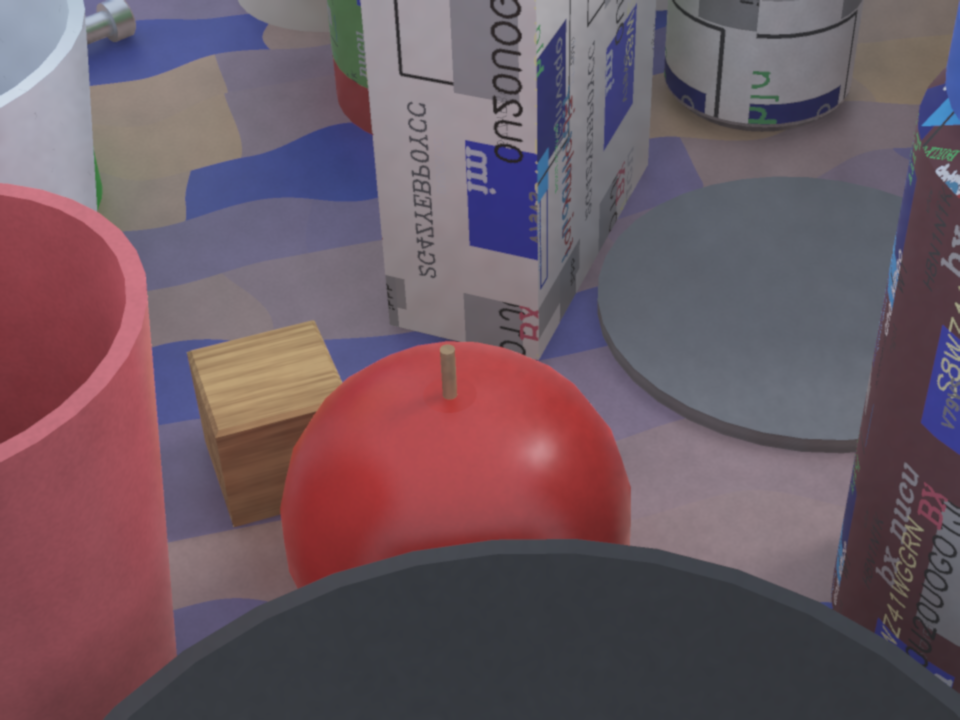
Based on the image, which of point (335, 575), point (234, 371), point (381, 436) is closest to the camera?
point (335, 575)

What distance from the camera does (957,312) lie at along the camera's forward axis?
217mm

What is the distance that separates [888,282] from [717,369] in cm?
10.3

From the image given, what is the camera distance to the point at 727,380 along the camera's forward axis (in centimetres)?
34.1

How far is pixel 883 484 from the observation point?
251 millimetres

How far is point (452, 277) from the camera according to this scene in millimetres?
347

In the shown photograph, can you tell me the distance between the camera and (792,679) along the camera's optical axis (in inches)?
9.09

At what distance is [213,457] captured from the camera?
321mm

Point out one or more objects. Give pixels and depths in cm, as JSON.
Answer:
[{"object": "block", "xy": [259, 410], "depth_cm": 30.3}]

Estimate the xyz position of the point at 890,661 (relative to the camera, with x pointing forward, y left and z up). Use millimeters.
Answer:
(217, -59, -43)

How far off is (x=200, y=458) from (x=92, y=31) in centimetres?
18.7

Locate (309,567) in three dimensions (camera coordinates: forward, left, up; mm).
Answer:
(260, 29, -35)

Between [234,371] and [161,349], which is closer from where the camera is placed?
[234,371]

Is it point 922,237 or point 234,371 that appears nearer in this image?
point 922,237

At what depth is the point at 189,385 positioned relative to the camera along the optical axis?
35.1cm

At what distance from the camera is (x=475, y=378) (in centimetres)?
26.2

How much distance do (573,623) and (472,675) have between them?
19 mm

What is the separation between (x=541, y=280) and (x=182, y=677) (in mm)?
147
